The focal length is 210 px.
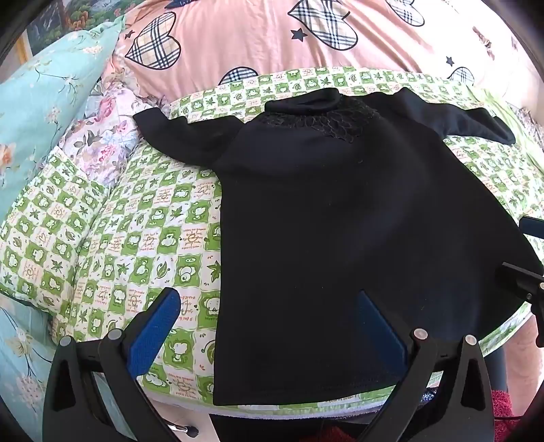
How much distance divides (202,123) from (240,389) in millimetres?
487

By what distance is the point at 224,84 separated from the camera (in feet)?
1.590

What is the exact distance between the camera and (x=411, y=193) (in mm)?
229

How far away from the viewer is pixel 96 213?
0.360 metres

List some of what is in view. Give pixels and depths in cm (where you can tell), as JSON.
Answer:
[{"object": "green-and-white checked cartoon quilt", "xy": [143, 238], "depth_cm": 28.7}, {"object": "teal floral pillow", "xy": [41, 102]}]

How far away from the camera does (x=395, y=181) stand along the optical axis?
9.58 inches

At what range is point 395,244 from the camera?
19.8 cm

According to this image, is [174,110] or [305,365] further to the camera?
[174,110]

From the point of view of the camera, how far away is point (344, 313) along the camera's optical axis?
0.564 feet

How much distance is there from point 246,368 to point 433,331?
0.597 feet

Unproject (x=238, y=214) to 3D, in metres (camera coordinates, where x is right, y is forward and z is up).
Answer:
(-0.036, 0.264, 0.019)

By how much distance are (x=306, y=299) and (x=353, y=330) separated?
0.177ft

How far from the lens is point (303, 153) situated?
11.81 inches

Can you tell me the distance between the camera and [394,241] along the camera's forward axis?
0.200 m

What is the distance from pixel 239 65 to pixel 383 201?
534 mm

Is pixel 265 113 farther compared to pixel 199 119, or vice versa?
pixel 199 119

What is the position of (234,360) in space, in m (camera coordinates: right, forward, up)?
(-0.030, 0.163, -0.121)

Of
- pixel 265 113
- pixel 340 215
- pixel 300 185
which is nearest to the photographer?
pixel 340 215
